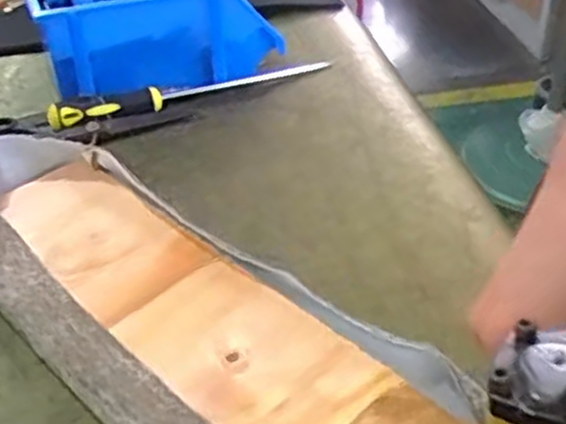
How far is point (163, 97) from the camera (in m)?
0.759
